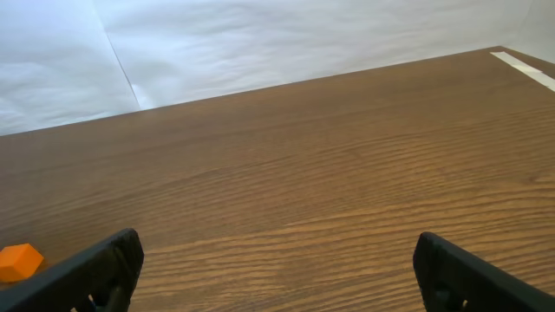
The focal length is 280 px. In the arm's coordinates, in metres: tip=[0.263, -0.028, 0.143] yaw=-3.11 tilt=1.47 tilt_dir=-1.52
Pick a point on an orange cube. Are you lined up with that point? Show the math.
Orange cube: at (22, 258)
Going straight down, the gripper lands: below the image
Gap right in the image ≈ -0.290 m
Gap up in the image ≈ 0.113 m
Image right, in the arm's axes = (cos(yaw), sin(yaw)) = (cos(-3.11), sin(-3.11)) = (-1.000, -0.032)
Image up, in the arm's axes = (-sin(yaw), cos(yaw)) = (0.032, -1.000)
Move = gap right * image right + gap up * image up = -0.290 * (-1.000, -0.032) + 0.113 * (0.032, -1.000) = (0.294, -0.104) m
Target = tip + move = (0.263, -0.028) + (0.294, -0.104) = (0.557, -0.132) m
Distance to move = sqrt(0.294^2 + (-0.104)^2) = 0.312 m
Lined up (within 0.02 m)? 0.312 >= 0.02, so no
